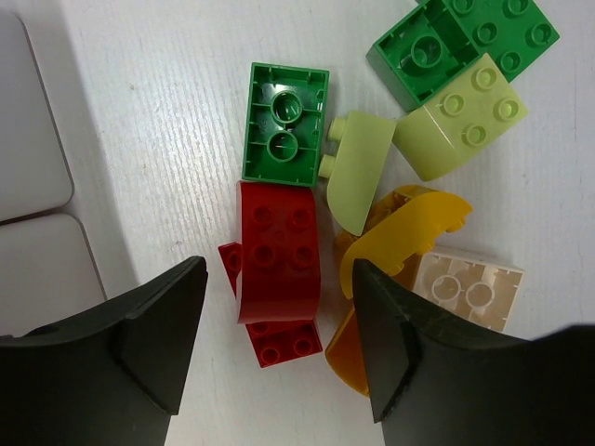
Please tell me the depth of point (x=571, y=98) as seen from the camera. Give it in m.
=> 0.168 m
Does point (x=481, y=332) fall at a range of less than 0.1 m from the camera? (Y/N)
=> Y
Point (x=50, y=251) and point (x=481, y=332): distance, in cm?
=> 16.5 cm
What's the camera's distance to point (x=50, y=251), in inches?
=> 6.2 in
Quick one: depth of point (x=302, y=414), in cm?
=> 20.2 cm
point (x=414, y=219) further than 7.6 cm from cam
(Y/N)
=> Y
